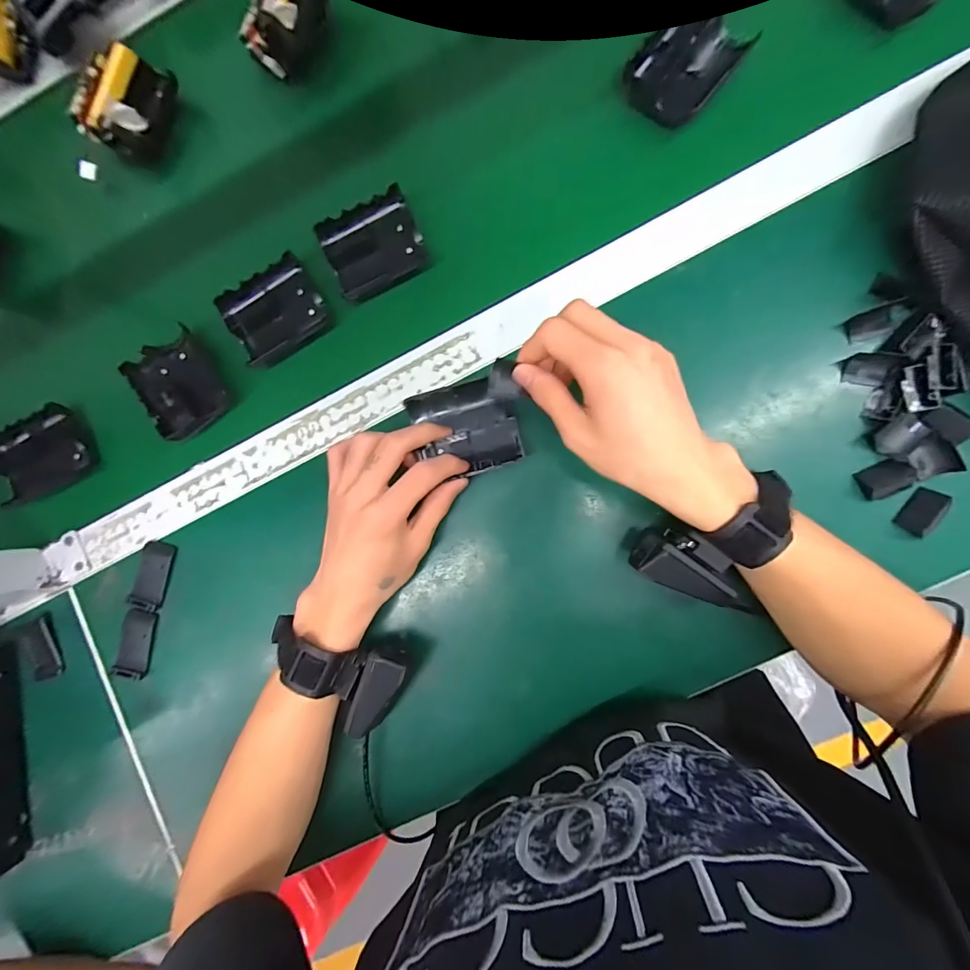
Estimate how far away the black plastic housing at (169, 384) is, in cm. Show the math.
Edge pixels: (146, 345), (201, 432)
Real span ≈ 8.8 cm
Span in pixels = √((201 − 146)² + (432 − 345)²) = 103 px
Focal length ≈ 420 px
Distance = focal length × real span / span in pixels = 420 × 8.8 / 103 = 35.9 cm
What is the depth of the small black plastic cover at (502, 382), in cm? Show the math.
Edge pixels: (505, 358), (505, 400)
Real span ≈ 2.9 cm
Span in pixels = 400 − 358 = 42 px
Distance = focal length × real span / span in pixels = 420 × 2.9 / 42 = 29.0 cm
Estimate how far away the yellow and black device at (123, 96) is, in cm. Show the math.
Edge pixels: (79, 75), (171, 131)
Real span ≈ 9.6 cm
Span in pixels = √((171 − 79)² + (131 − 75)²) = 108 px
Distance = focal length × real span / span in pixels = 420 × 9.6 / 108 = 37.3 cm
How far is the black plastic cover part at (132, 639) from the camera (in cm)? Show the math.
Edge pixels: (143, 608), (126, 678)
Real span ≈ 6.3 cm
Span in pixels = √((143 − 126)² + (678 − 608)²) = 72 px
Distance = focal length × real span / span in pixels = 420 × 6.3 / 72 = 36.8 cm
